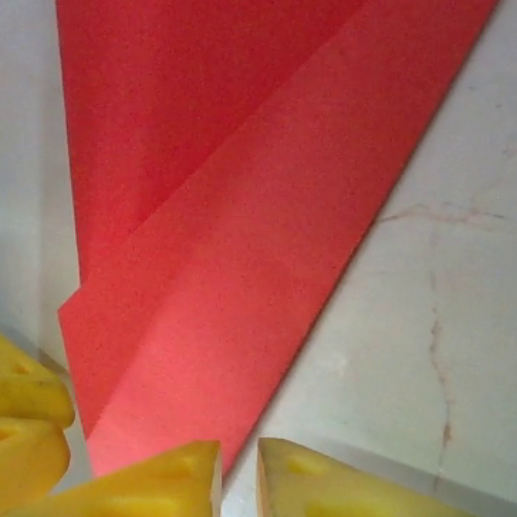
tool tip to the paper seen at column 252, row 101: 0.062 m.
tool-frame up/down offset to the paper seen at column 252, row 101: Up: 0.055 m.
